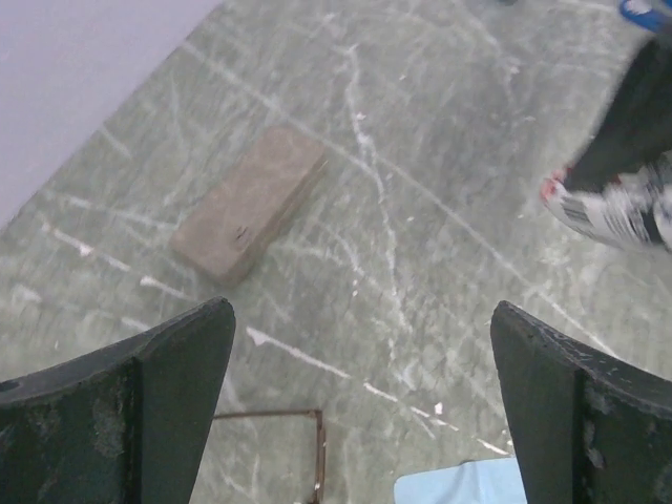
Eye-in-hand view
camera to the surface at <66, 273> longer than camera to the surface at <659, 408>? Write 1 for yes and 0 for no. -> 1
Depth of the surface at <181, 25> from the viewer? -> It's about 0.575 meters away.
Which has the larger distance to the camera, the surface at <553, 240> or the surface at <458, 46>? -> The surface at <458, 46>, I'd say.
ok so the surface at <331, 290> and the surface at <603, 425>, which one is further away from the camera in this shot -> I'd go with the surface at <331, 290>.
